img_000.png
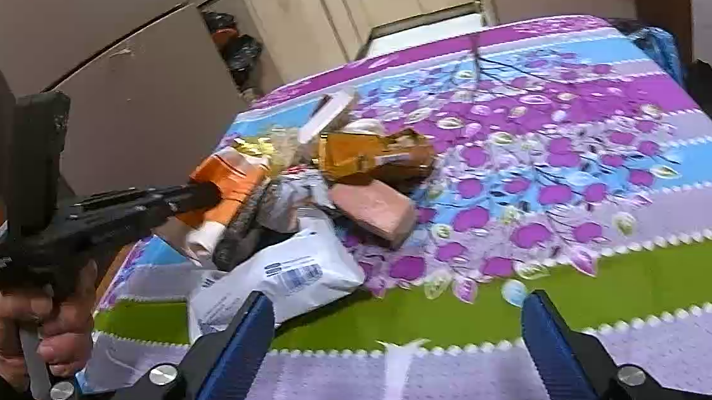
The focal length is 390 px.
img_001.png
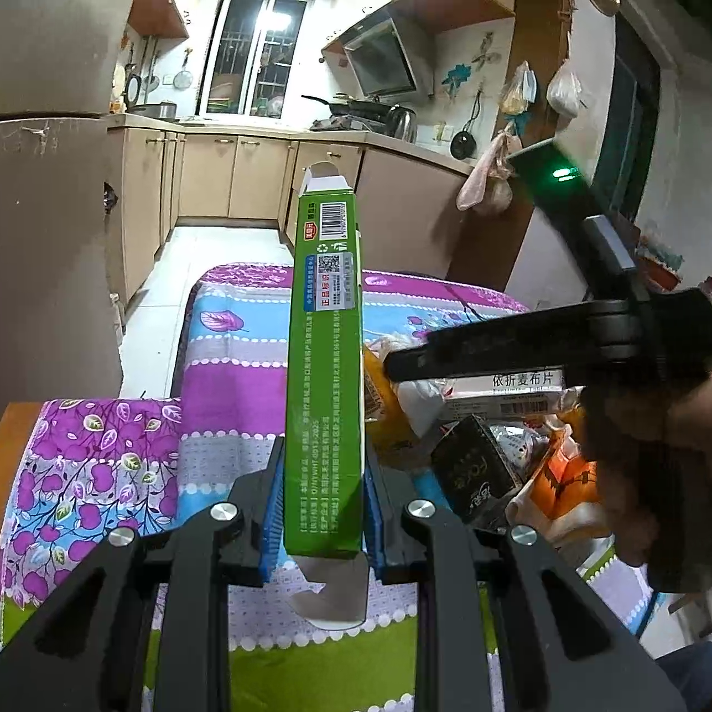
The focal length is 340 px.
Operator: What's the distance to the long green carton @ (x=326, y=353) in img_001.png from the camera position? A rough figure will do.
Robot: Depth: 0.11 m.
